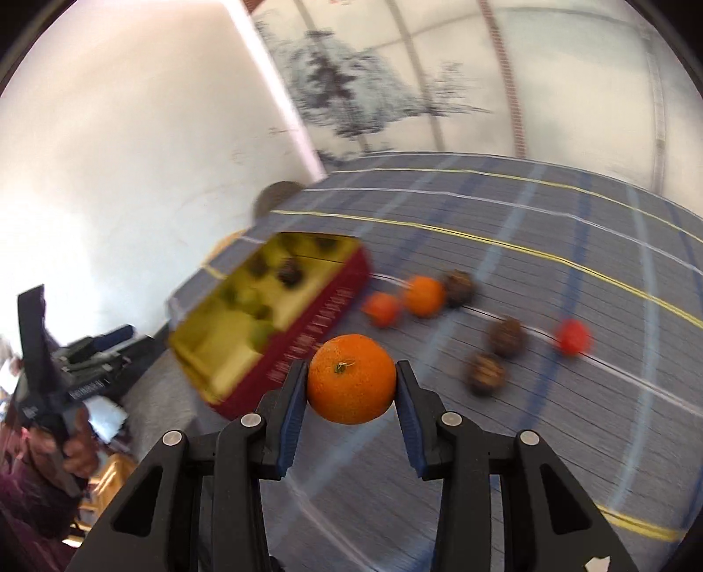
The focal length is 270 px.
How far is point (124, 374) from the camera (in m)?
1.368
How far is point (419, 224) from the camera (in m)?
0.365
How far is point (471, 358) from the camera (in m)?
0.201
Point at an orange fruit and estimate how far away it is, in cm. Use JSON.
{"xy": [352, 372], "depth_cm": 10.0}
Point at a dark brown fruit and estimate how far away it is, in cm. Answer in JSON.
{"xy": [506, 334], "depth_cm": 18.2}
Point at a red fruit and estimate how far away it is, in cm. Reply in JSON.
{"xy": [572, 334], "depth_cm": 15.3}
